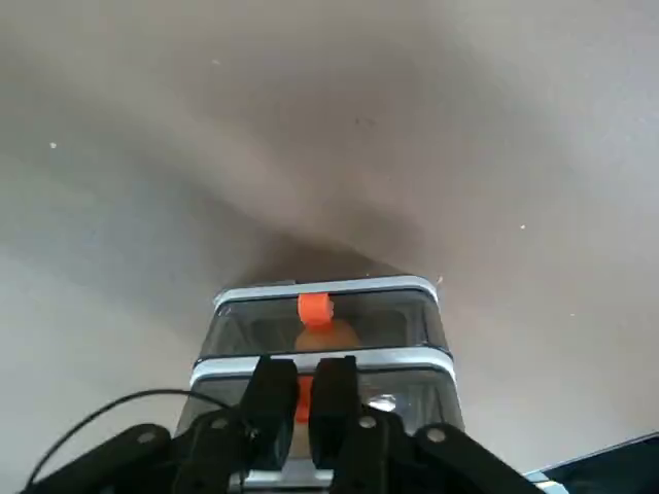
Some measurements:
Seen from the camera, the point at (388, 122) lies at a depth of 0.169 m.
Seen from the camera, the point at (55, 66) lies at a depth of 0.158 m.
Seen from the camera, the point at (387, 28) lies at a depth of 0.146 m.
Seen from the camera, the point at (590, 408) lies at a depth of 0.304 m.
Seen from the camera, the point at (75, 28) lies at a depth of 0.150 m.
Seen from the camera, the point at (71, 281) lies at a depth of 0.236 m.
